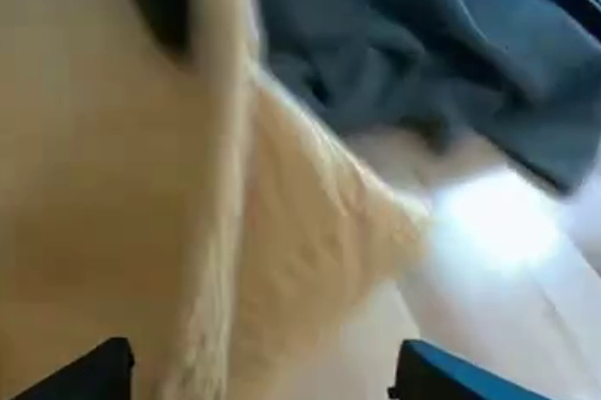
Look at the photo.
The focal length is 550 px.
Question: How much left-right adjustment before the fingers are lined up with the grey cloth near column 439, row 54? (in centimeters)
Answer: 13.3 cm right.

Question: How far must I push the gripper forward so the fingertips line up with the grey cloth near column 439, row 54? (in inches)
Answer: 12.4 in.

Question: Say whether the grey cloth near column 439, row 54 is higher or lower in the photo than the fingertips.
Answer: Higher.

